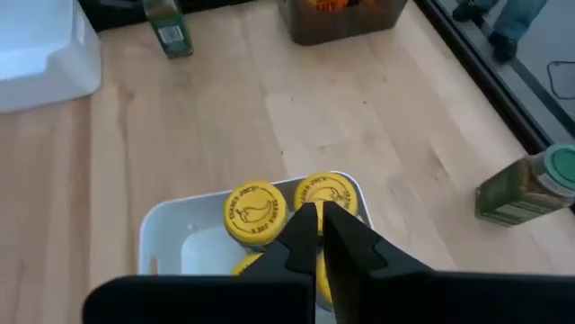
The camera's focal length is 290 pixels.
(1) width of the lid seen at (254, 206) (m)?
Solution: 0.046 meters
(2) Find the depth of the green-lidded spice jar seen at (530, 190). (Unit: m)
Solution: 0.259 meters
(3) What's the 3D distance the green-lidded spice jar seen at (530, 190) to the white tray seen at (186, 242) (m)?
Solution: 0.340 meters
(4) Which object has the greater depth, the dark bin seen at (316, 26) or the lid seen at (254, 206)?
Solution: The dark bin
